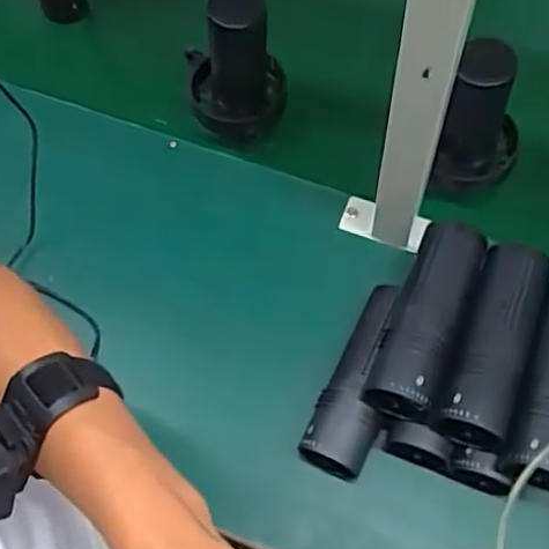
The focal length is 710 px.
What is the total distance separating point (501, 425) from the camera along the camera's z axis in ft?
1.745

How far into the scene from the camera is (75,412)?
0.345m

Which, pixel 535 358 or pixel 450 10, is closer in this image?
pixel 450 10

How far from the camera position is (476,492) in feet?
1.935

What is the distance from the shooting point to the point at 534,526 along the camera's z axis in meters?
0.585

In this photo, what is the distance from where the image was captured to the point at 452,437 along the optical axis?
1.858 feet

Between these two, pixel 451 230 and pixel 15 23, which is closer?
pixel 451 230

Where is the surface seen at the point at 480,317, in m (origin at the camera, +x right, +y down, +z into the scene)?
(0.163, 0.034, 0.566)

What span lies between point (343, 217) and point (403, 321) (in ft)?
0.584

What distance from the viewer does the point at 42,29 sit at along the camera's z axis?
3.051 feet

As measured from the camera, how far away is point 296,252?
0.720 m

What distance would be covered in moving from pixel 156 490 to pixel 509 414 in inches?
12.21

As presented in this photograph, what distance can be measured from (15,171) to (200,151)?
0.304 meters

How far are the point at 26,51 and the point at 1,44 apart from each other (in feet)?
0.106

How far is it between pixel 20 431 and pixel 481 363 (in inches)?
13.54

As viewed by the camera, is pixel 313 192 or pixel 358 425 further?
pixel 313 192

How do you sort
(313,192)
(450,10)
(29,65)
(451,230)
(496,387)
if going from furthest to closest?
1. (29,65)
2. (313,192)
3. (451,230)
4. (496,387)
5. (450,10)

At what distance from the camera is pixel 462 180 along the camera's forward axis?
678 millimetres

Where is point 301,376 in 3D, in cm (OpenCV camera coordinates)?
(2.5, 9.7, 67.7)

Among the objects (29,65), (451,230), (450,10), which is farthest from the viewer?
(29,65)

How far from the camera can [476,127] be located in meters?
0.638

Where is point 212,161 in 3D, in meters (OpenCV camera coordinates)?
(-0.067, -0.121, 0.762)

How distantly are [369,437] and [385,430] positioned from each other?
0.168 feet
